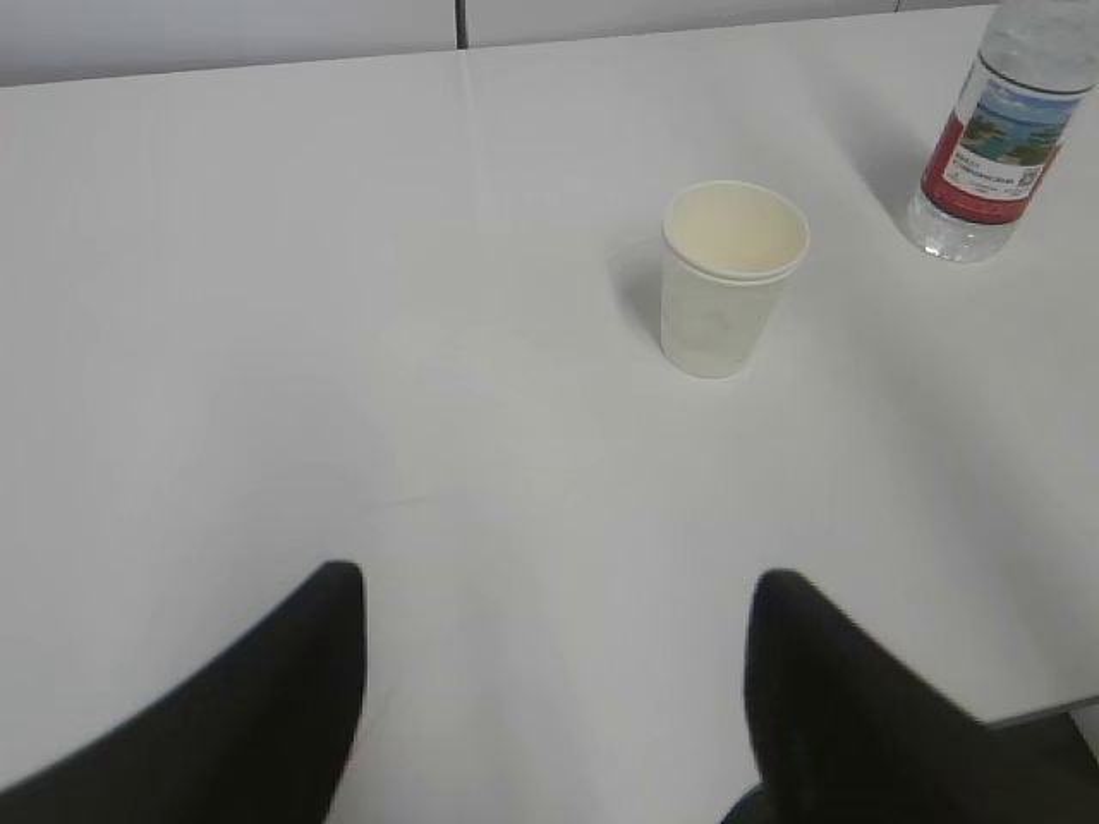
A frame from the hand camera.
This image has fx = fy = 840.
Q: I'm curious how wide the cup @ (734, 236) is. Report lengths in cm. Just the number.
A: 6.0
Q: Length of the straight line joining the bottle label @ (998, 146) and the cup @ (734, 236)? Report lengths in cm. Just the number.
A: 15.0
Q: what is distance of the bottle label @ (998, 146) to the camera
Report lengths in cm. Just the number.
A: 45.1
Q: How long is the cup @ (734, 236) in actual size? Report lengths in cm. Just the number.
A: 9.9
